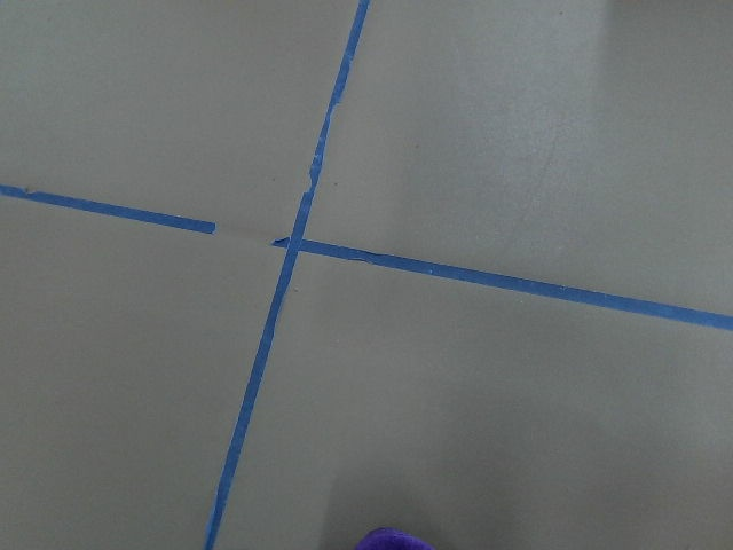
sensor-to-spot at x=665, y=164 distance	39.8 centimetres
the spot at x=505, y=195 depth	41.1 centimetres
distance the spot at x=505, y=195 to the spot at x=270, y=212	18.9 centimetres
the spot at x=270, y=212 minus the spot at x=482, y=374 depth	6.0 centimetres
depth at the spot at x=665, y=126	40.6 centimetres
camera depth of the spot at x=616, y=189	39.9 centimetres
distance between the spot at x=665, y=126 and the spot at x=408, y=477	32.6 centimetres
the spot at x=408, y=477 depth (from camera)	36.8 centimetres
